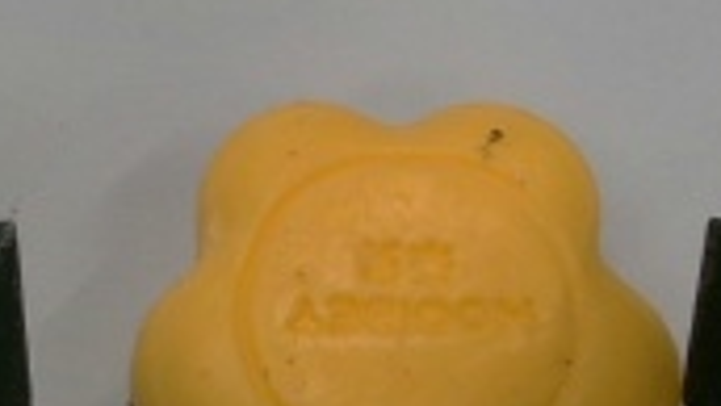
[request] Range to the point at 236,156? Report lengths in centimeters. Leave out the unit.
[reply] 11.3
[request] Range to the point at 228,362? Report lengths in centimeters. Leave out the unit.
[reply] 9.9
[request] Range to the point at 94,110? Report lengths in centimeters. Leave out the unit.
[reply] 14.9
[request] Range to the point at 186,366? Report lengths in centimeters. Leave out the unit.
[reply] 10.0
